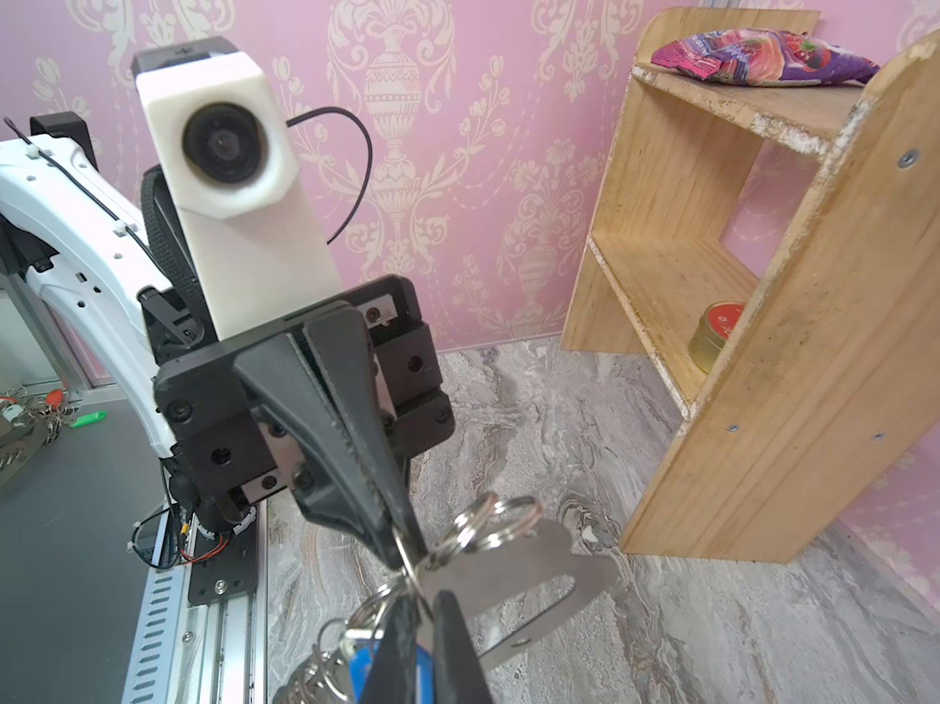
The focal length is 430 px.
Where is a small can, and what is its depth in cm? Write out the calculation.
Position in the image: (722, 313)
Edges: (694, 363), (729, 302)
Span in the image = √((729 - 694)² + (363 - 302)²) = 70 px
True span ≈ 7.3 cm
Distance = focal length × true span / span in the image = 430 × 7.3 / 70 = 44.8 cm
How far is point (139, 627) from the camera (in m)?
0.447
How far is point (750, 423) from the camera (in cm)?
38.3
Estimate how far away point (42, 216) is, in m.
0.304
